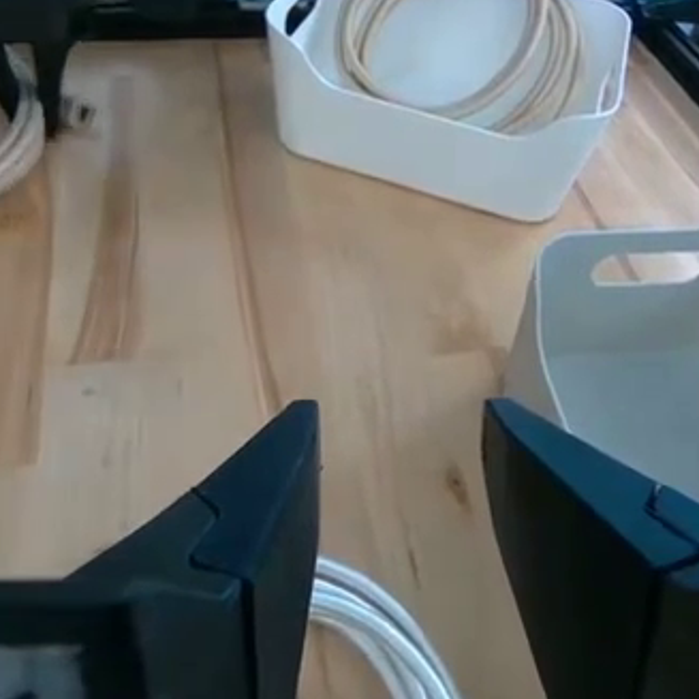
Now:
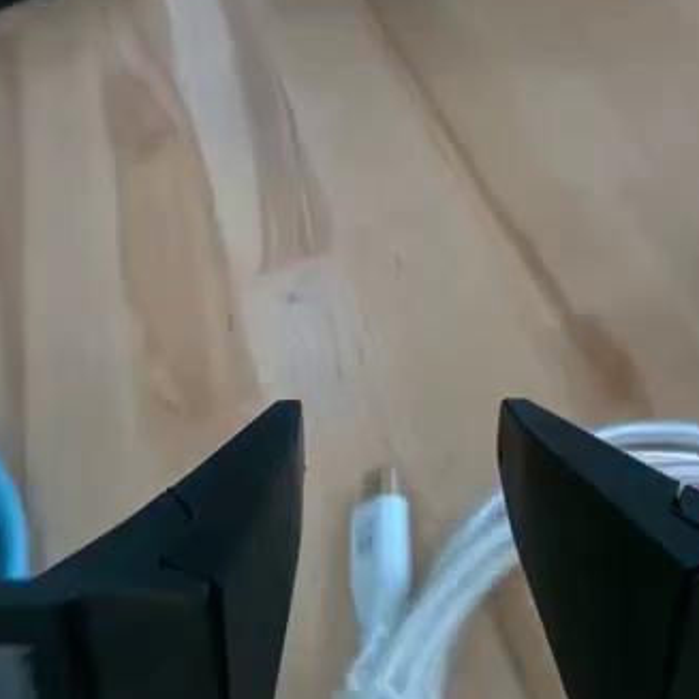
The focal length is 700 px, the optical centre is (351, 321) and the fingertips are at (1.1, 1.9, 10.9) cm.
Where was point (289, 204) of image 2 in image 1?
[110, 312]
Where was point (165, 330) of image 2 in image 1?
out of view
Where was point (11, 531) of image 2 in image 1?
out of view
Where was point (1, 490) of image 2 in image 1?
out of view
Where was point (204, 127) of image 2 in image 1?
[61, 223]
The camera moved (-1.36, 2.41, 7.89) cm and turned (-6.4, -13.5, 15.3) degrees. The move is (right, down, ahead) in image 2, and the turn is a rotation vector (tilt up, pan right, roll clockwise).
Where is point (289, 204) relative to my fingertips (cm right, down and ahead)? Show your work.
In image 1: (110, 312)
Lens distortion: small
Without the rotation = (110, 312) rotated by (6.4, 13.5, -15.3) degrees = (277, 276)
Disparity in y = 276 - 204 = 72 px
Pixels from centre = 276 - 321 = -45 px
Depth = (focal length * move down - pixels from centre * move ahead) / disparity = (700 * 2.41 - (-45) * 7.89) / 72 = (1687 - (-355.05)) / 72 = 2042.05 / 72 = 28.4 cm
Right of the camera = (x - centre x) * depth / focal length = (289 - 351) * 28.4 / 700 = -2.5 cm
Down from the camera = (y - centre y) * depth / focal length = (204 - 321) * 28.4 / 700 = -4.7 cm
Offset = (right, down, depth) - fingertips = (-2.5, -4.7, 28.4) - (1.1, 1.9, 10.9) = (-3.6, -6.6, 17.5) cm
Between the fingers? no
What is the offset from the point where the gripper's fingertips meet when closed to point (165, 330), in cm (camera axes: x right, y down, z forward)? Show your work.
In image 1: out of view, so can't triangulate
Depth by eye: about 26.0 cm
Right of the camera = (x - centre x) * depth / focal length = (165 - 351) * 26.0 / 700 = -6.9 cm
Down from the camera = (y - centre y) * depth / focal length = (330 - 321) * 26.0 / 700 = 0.3 cm
Offset = (right, down, depth) - fingertips = (-6.9, 0.3, 26.0) - (1.1, 1.9, 10.9) = (-8.0, -1.6, 15.1) cm
Between the fingers? no
